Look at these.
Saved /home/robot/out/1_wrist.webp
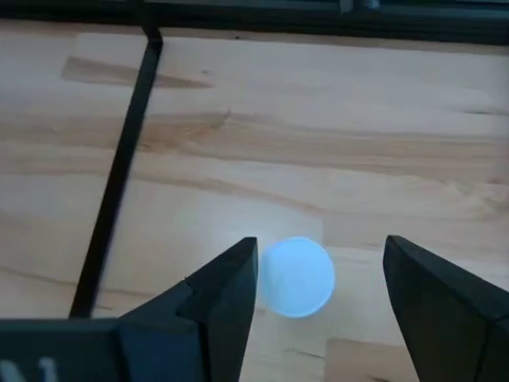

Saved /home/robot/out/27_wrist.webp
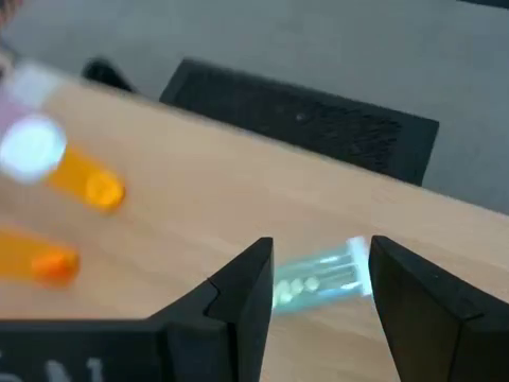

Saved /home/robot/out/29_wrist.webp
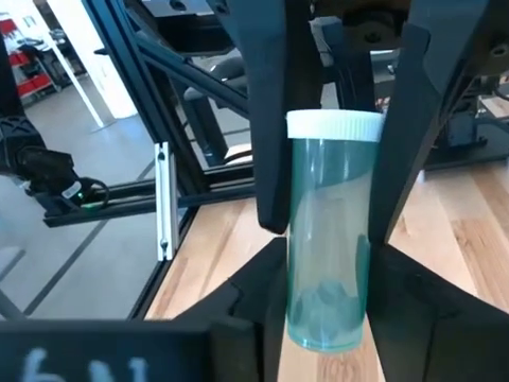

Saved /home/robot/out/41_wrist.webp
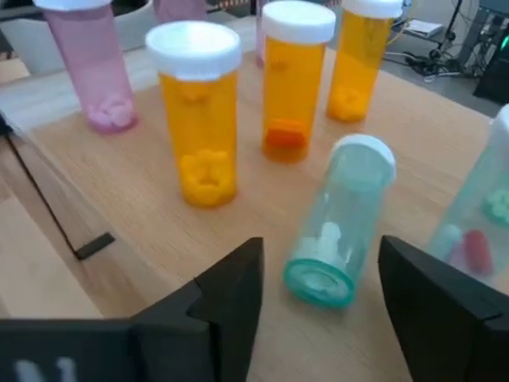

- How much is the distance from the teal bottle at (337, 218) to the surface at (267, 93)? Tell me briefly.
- Close to 6.1 centimeters.
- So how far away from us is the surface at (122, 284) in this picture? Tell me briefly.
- About 27.2 centimeters.
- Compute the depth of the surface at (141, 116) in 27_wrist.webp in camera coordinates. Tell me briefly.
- Looks like 23.8 centimeters.
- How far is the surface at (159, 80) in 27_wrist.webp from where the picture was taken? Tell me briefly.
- Depth: 156.7 centimeters.
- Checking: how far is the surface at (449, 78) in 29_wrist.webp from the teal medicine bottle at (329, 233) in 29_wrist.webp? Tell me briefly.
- About 4.5 centimeters apart.
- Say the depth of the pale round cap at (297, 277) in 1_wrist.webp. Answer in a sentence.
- I'd estimate 11.2 centimeters.
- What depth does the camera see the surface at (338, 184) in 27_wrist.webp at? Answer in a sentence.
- It's roughly 18.7 centimeters from the lens.
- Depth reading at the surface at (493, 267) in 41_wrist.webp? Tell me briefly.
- 9.7 centimeters.
